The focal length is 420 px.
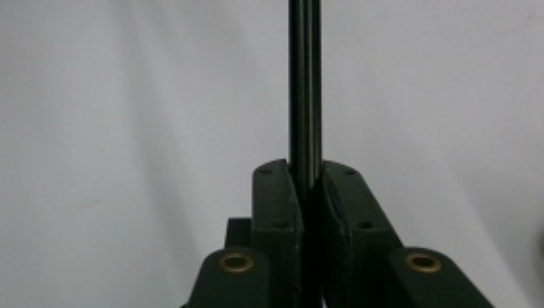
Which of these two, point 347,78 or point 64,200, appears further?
point 347,78

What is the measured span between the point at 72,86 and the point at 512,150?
9.50 inches

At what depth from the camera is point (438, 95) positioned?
0.254 meters

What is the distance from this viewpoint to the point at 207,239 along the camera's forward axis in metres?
0.172

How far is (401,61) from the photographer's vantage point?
0.852 feet

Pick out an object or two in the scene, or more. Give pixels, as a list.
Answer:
- handle (303, 64)

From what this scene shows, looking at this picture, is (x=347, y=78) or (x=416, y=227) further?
(x=347, y=78)

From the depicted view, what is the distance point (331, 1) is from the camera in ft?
0.878

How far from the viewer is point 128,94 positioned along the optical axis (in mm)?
194

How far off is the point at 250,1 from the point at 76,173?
141 mm

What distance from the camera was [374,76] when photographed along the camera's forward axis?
246mm

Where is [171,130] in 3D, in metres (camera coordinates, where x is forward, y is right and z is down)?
(0.191, -0.046, -0.010)

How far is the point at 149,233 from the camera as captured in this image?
166 mm

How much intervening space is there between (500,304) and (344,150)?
0.342 feet

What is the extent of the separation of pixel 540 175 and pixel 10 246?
0.272 m

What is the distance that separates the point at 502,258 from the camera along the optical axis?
8.29 inches

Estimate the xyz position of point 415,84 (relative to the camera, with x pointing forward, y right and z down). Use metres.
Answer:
(0.253, 0.085, -0.041)

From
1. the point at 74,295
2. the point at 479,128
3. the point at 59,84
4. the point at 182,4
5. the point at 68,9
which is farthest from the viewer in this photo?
the point at 479,128
